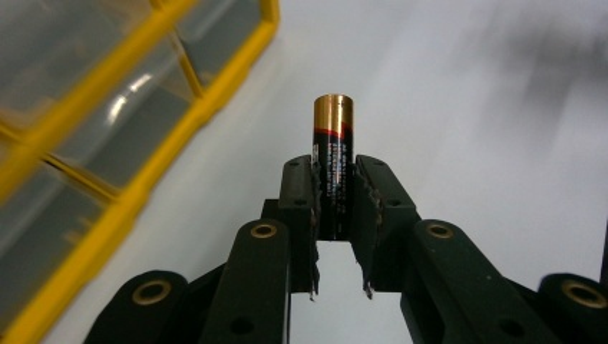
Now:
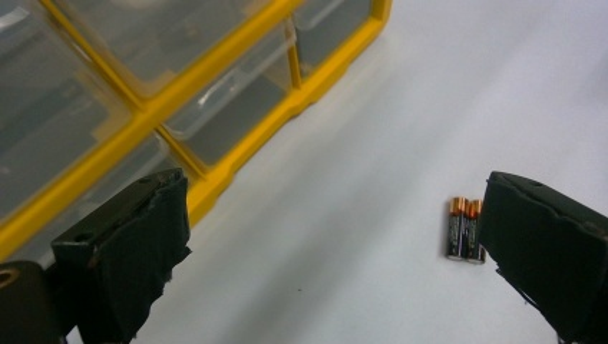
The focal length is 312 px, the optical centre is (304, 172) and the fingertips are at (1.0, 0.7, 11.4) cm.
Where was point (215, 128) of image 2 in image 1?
[118, 148]
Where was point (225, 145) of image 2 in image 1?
[133, 164]
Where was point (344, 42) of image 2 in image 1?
[240, 47]
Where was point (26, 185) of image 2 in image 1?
out of view
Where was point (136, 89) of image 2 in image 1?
[9, 121]
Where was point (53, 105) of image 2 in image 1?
out of view
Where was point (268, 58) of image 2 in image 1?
[161, 71]
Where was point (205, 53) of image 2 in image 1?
[89, 76]
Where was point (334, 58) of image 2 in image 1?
[233, 63]
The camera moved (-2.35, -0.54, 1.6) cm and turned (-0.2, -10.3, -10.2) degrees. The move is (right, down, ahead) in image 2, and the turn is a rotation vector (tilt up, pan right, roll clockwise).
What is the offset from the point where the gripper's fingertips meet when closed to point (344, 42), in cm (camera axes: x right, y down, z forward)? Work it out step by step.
Same point in image 1: (240, 47)
Lens distortion: small
With the camera's turn undone = (240, 47) rotated by (0.2, 10.3, 10.2) degrees = (319, 43)
Disparity in x = 319 - 344 = -25 px
Pixels from centre = 319 - 304 = 15 px
Depth = (focal length * move right - pixels from centre * move ahead) / disparity = (312 * (-2.35) - 15 * 1.6) / (-25) = (-733.2 - 24) / (-25) = -757.2 / (-25) = 30.3 cm
Right of the camera = (x - centre x) * depth / focal length = (344 - 304) * 30.3 / 312 = 3.9 cm
Down from the camera = (y - centre y) * depth / focal length = (42 - 172) * 30.3 / 312 = -12.6 cm
Offset = (right, down, depth) - fingertips = (3.9, -12.6, 30.3) - (1.0, 0.7, 11.4) = (2.9, -13.3, 18.9) cm
Would closing now pinch that exact spot? no
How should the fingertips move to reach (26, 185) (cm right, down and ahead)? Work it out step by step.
Same point in image 1: out of view, so can't triangulate
Depth by eye ~ 15.1 cm
Right of the camera = (x - centre x) * depth / focal length = (26 - 304) * 15.1 / 312 = -13.5 cm
Down from the camera = (y - centre y) * depth / focal length = (185 - 172) * 15.1 / 312 = 0.6 cm
Offset = (right, down, depth) - fingertips = (-13.5, 0.6, 15.1) - (1.0, 0.7, 11.4) = (-14.5, -0.1, 3.7) cm
Would closing now pinch that exact spot? no
